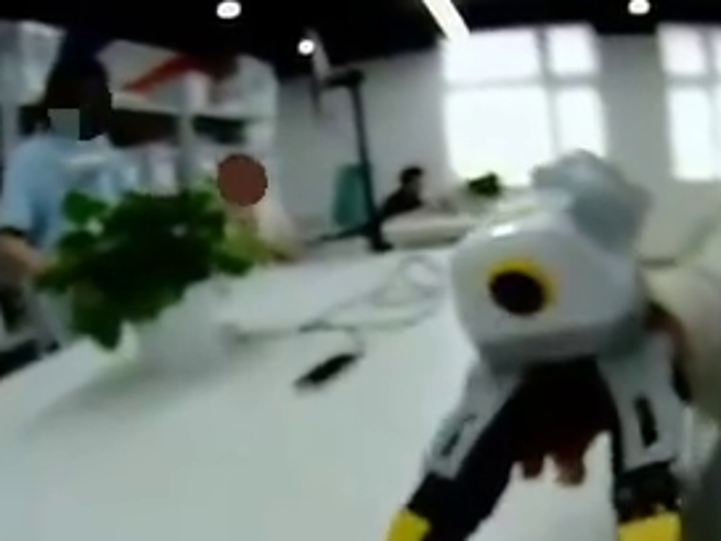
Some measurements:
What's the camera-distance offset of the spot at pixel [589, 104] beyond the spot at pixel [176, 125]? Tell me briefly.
112 centimeters, approximately.
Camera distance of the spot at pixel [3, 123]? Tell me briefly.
Its depth is about 213 centimeters.
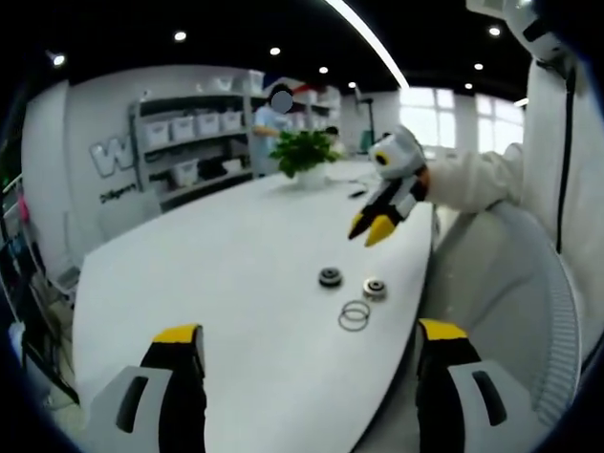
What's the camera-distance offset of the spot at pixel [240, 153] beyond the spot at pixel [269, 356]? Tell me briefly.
275 centimeters, approximately.
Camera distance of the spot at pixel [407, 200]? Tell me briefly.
Its depth is about 26 centimeters.
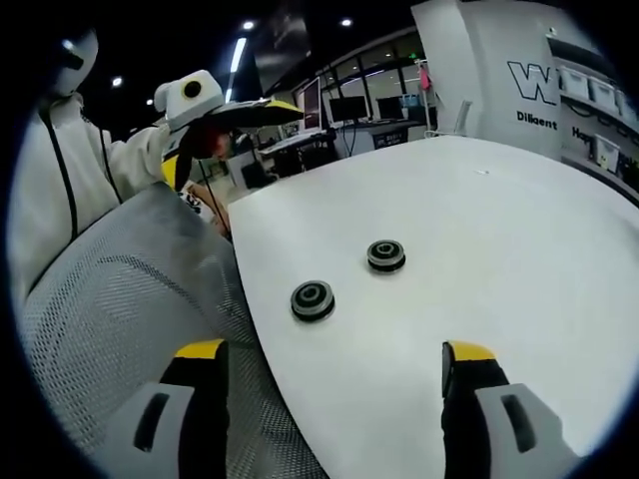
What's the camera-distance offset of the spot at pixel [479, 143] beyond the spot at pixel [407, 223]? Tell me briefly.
42 centimeters, approximately.
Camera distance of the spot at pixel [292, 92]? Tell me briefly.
Its depth is about 438 centimeters.
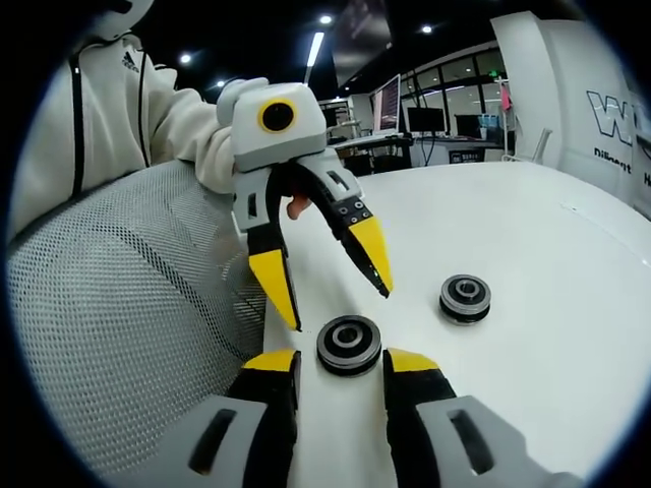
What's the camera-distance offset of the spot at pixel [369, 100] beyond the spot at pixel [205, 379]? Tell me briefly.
444 centimeters, approximately.
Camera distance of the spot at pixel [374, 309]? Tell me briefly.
Its depth is about 17 centimeters.
